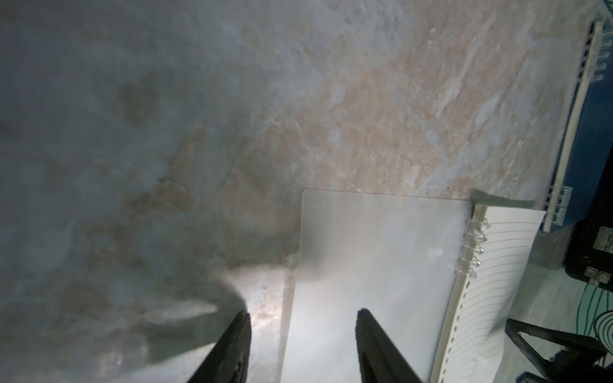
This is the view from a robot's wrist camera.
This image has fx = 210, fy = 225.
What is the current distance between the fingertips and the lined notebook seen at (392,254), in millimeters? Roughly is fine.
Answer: 72 millimetres
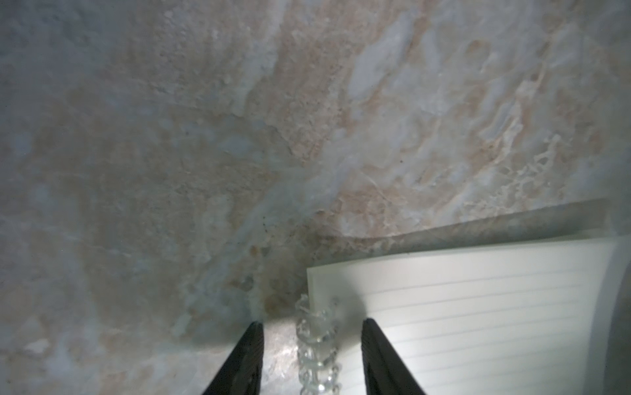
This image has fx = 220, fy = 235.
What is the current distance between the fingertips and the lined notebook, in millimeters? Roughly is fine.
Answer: 90 millimetres
